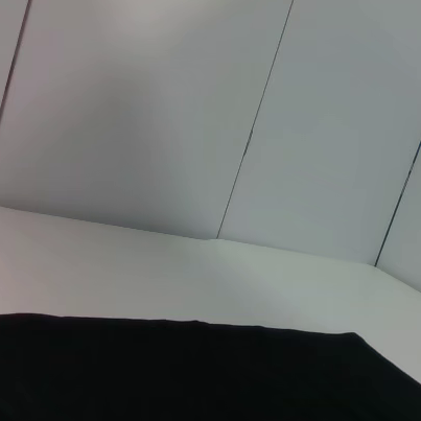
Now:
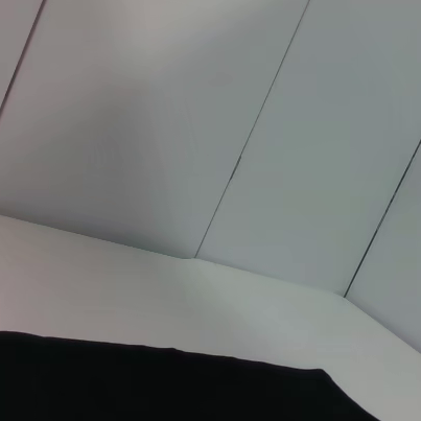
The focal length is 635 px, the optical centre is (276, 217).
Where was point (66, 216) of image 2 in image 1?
[81, 207]
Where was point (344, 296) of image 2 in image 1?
[374, 265]
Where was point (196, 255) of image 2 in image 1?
[218, 235]
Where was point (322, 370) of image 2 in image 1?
[355, 333]
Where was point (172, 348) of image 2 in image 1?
[196, 321]
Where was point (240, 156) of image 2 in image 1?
[251, 130]
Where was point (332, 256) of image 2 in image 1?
[357, 226]
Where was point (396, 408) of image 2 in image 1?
out of view
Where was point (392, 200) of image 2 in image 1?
[413, 162]
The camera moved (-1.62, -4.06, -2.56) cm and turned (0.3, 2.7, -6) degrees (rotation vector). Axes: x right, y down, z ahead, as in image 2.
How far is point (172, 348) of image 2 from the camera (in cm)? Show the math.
Match in image 1: (196, 321)
Lens distortion: small
With the camera's turn undone = (196, 321) rotated by (-0.3, -2.7, 6) degrees = (155, 315)
Disparity in y = 315 - 348 = -33 px
Pixels from centre = 315 - 217 = 98 px
Depth = (focal length × move down - pixels from centre × move ahead) / disparity = (635 × (-4.06) - 98 × (-2.56)) / (-33) = (-2578.1 - (-250.88)) / (-33) = -2327.22 / (-33) = 70.5 cm
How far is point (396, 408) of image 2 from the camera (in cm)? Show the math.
Match in image 1: out of view, so can't triangulate
Depth ≈ 85.4 cm
